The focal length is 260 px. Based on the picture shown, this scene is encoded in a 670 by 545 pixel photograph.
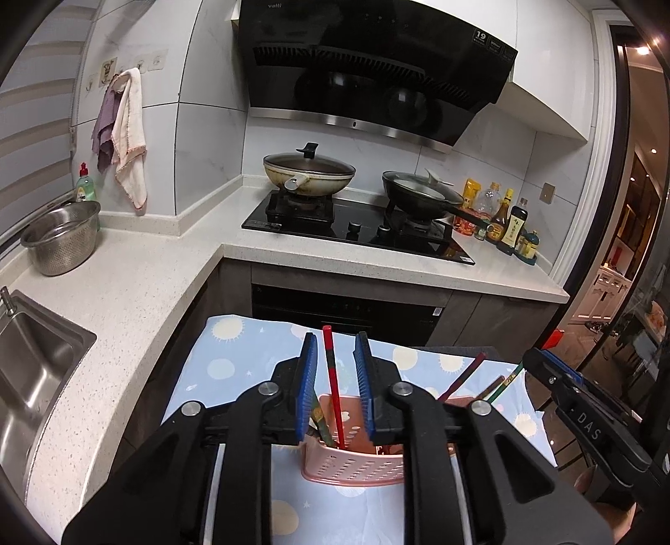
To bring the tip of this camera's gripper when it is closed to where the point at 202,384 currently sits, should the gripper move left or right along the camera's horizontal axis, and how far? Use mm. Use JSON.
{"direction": "left", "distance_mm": 211}

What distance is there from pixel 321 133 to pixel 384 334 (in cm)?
86.1

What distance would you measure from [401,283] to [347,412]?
504 mm

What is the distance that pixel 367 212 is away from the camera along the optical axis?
1025mm

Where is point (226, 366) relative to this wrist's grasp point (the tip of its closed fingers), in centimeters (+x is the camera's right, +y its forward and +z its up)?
(-18.1, 25.1, -12.3)

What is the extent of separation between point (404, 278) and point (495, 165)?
0.937m

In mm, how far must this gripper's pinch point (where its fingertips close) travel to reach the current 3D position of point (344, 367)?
333

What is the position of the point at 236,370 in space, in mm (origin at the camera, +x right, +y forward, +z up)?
(-163, 381, -163)

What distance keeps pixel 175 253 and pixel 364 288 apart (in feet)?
1.663

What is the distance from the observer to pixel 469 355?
501 mm

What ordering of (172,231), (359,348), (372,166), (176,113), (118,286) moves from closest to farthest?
1. (359,348)
2. (118,286)
3. (176,113)
4. (172,231)
5. (372,166)

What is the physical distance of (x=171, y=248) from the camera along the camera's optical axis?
21.58 inches

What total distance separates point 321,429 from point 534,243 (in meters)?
1.223

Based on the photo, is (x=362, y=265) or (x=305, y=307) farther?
(x=305, y=307)

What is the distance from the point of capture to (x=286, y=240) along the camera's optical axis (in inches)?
27.32

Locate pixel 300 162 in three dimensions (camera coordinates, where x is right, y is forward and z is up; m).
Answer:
(-0.113, 0.777, 0.356)

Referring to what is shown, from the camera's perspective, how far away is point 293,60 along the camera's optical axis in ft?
2.197

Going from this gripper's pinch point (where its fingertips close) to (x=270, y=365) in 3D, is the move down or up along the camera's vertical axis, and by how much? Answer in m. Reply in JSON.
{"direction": "down", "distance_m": 0.124}

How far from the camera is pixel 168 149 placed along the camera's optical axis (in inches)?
19.20

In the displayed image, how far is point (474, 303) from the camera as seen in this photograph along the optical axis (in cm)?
76.4

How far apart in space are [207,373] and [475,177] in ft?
4.415

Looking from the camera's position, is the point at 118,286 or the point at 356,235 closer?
the point at 118,286

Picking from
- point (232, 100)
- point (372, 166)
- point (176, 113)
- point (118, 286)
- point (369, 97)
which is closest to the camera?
point (118, 286)

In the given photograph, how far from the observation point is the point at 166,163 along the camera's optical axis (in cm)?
50.7

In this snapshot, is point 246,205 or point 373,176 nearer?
point 246,205

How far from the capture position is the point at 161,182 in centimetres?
53.1

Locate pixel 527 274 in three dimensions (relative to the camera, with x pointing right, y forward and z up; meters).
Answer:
(0.791, 0.846, -0.012)
